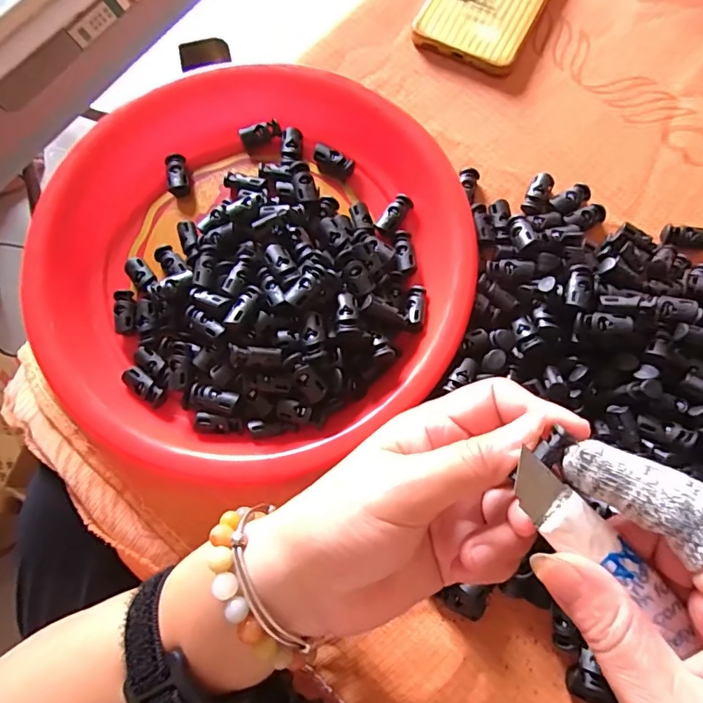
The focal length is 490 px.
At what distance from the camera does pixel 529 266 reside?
28.7 centimetres

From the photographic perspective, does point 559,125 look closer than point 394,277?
No

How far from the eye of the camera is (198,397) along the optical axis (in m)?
0.270

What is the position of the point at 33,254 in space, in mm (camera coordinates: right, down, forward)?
(-189, -57, 296)

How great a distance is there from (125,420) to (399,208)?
0.671 feet

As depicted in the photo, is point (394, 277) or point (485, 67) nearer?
point (394, 277)

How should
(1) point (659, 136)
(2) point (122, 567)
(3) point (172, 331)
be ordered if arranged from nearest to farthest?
(2) point (122, 567)
(3) point (172, 331)
(1) point (659, 136)

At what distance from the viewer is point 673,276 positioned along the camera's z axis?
294mm

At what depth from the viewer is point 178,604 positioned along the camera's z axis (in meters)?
0.203

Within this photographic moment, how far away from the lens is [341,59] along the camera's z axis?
1.179ft

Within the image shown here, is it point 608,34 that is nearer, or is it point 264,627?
point 264,627

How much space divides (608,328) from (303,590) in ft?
0.647

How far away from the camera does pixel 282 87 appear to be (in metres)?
0.323

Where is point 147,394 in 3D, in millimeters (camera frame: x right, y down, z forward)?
(-116, 25, 281)

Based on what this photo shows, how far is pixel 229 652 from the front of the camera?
7.76 inches

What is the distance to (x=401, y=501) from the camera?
0.562 feet

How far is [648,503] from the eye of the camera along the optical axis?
0.154 m

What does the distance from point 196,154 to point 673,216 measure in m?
0.314

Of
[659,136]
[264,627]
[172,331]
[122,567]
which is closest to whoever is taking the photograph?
[264,627]

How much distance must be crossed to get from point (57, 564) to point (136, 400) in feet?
0.323

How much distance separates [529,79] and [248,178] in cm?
21.0

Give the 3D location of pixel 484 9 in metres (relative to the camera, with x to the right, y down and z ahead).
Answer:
(0.093, -0.240, 0.353)

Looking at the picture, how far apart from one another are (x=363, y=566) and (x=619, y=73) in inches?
14.72
